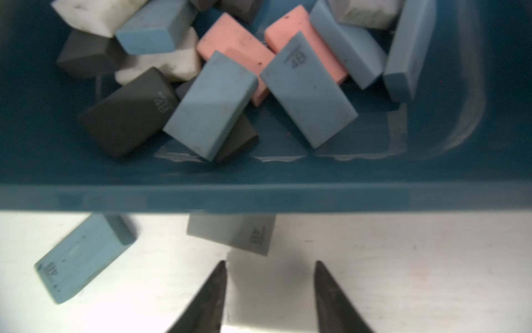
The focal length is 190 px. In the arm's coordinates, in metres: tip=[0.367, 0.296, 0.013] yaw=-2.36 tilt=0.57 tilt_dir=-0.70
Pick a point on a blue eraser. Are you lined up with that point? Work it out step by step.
Blue eraser: at (302, 85)
Where the gripper would land: (269, 267)
Offset right in the picture ≈ 0.015 m
Offset up in the picture ≈ 0.083 m
Picture right, in the arm's axes = (cos(yaw), sin(yaw)) = (cos(-2.36), sin(-2.36)) = (-0.710, -0.704)
Picture up, in the arm's axes = (-sin(yaw), cos(yaw)) = (0.704, -0.710)
Move = offset right × picture right + offset up × picture up = 0.015 × (-0.710, -0.704) + 0.083 × (0.704, -0.710) = (0.048, -0.069) m
Goal = tip + move = (0.367, 0.296) + (0.048, -0.069) = (0.415, 0.227) m
Length of the move = √(0.048² + (-0.069)²) = 0.084 m
Lined up (within 0.02 m)? 0.084 ≥ 0.02, so no
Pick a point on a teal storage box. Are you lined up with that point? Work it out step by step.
Teal storage box: at (472, 79)
Where the gripper would land: (269, 267)
Offset right in the picture ≈ 0.105 m
Offset up in the picture ≈ 0.093 m
Picture right, in the arm's axes = (cos(yaw), sin(yaw)) = (cos(-2.36), sin(-2.36)) = (-0.710, -0.704)
Picture up, in the arm's axes = (-sin(yaw), cos(yaw)) = (0.704, -0.710)
Move = offset right × picture right + offset up × picture up = 0.105 × (-0.710, -0.704) + 0.093 × (0.704, -0.710) = (-0.009, -0.140) m
Goal = tip + move = (0.367, 0.296) + (-0.009, -0.140) = (0.358, 0.156) m
Length of the move = √((-0.009)² + (-0.140)²) = 0.140 m
Lined up (within 0.02 m)? 0.140 ≥ 0.02, so no
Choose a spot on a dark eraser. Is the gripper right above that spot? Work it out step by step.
Dark eraser: at (132, 115)
Where the gripper would land: (269, 267)
Offset right in the picture ≈ -0.069 m
Offset up in the picture ≈ 0.073 m
Picture right, in the arm's axes = (cos(yaw), sin(yaw)) = (cos(-2.36), sin(-2.36)) = (-0.710, -0.704)
Picture up, in the arm's axes = (-sin(yaw), cos(yaw)) = (0.704, -0.710)
Move = offset right × picture right + offset up × picture up = -0.069 × (-0.710, -0.704) + 0.073 × (0.704, -0.710) = (0.100, -0.003) m
Goal = tip + move = (0.367, 0.296) + (0.100, -0.003) = (0.467, 0.293) m
Length of the move = √(0.100² + (-0.003)²) = 0.100 m
Lined up (within 0.02 m)? 0.100 ≥ 0.02, so no
